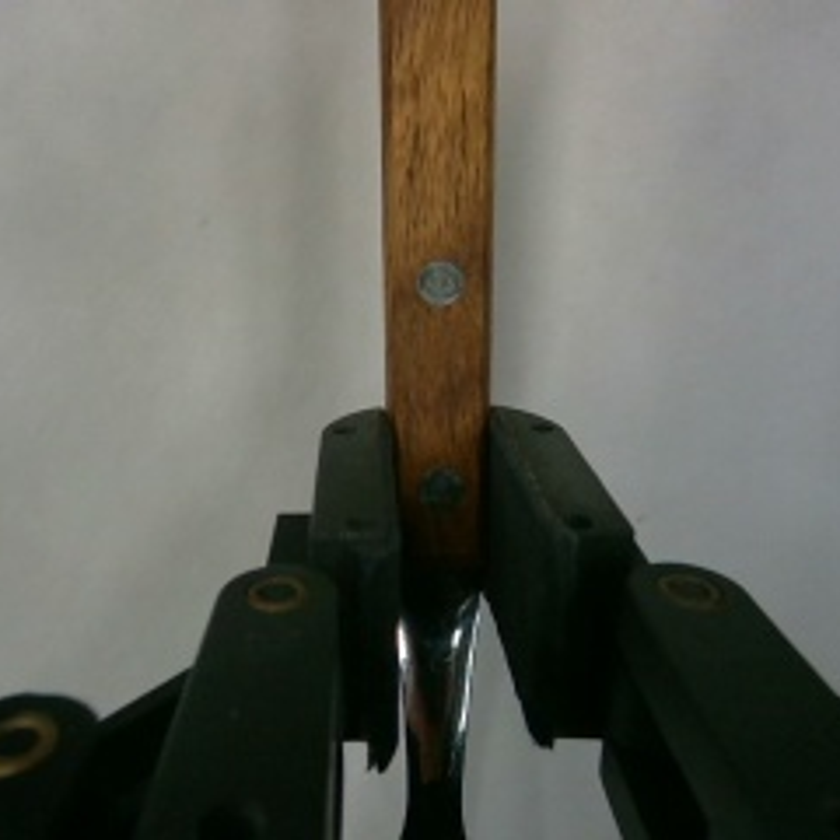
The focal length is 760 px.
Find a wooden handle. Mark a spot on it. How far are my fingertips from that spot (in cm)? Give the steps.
Where the fingertips would meet: pixel (438, 471), depth ≈ 11.4 cm
Wooden handle: pixel (442, 54), depth ≈ 8.3 cm
Forward = object depth − fingertip depth = 8.3 − 11.4 = -3.1 cm
Right of the fingertips ≈ -0.2 cm
Down from the fingertips ≈ -4.8 cm
Total distance = √(forward² + right² + down²) = √((-3.1)² + (-0.2)² + (-4.8)²) = 5.7 cm
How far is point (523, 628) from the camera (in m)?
0.077
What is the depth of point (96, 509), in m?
0.140
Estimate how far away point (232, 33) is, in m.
0.149
